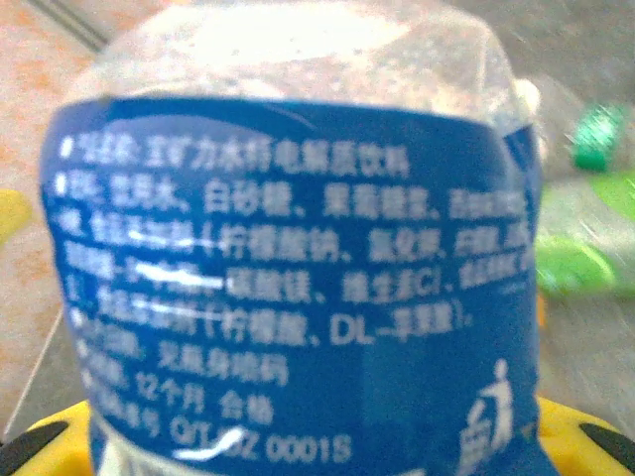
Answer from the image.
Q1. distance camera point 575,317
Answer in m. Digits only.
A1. 0.226

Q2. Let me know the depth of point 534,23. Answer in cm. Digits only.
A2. 32.4

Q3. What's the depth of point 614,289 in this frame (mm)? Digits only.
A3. 195

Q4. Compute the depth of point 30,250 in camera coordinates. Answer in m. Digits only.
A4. 0.623

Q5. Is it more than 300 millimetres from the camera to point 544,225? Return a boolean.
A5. false

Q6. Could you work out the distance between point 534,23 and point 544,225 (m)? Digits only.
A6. 0.223

